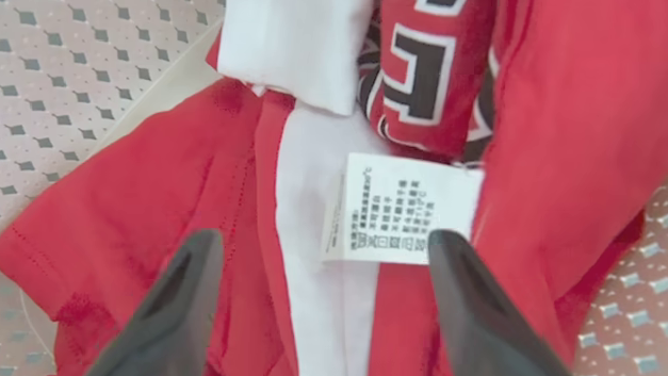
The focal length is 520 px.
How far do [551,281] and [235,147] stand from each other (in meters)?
0.135

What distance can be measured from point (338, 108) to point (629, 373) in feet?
0.408

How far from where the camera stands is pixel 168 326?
80 mm

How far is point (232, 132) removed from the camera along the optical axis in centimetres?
23.1

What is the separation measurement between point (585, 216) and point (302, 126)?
9.8 cm

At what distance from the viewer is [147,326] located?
7.9cm

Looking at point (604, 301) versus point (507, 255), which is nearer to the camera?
point (507, 255)

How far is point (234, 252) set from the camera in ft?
0.632

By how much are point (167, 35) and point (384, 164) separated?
0.153 m

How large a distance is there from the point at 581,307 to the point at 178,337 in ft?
0.485

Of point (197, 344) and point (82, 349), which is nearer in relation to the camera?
point (197, 344)

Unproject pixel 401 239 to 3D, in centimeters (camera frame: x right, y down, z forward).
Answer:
(1.8, 1.4, 13.9)

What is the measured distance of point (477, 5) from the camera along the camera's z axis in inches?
5.48

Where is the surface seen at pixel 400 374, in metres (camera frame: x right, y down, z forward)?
(0.020, 0.056, 0.154)

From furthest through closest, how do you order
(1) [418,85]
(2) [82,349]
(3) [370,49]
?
(2) [82,349], (3) [370,49], (1) [418,85]

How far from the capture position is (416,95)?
0.159m

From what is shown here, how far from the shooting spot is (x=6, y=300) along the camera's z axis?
230 mm

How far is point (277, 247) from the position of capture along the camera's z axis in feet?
0.530

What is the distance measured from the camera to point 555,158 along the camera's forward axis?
0.461 feet

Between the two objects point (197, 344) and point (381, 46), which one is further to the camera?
point (381, 46)

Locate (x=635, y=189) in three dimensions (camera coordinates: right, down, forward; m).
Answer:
(0.096, 0.000, 0.162)

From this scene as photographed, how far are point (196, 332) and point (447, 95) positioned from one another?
0.336ft

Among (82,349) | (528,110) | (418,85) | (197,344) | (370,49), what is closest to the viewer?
(197,344)
